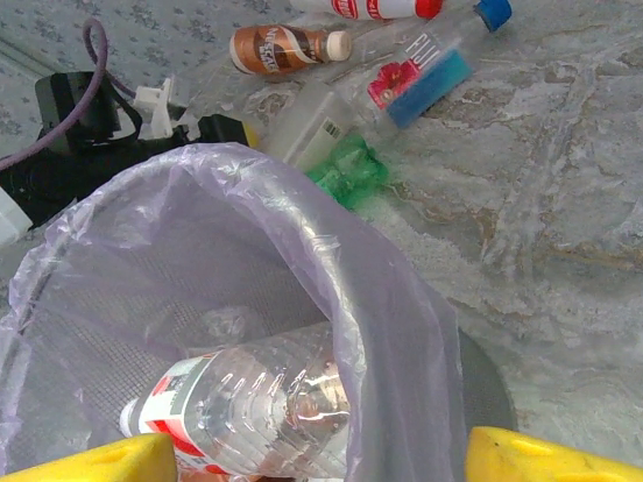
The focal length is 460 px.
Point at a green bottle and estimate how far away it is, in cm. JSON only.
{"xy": [352, 174], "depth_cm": 45.4}
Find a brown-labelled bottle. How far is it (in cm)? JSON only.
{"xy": [266, 49], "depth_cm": 57.3}
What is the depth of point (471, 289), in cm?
40.2
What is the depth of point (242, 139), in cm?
53.0
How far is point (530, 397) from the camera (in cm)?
35.4
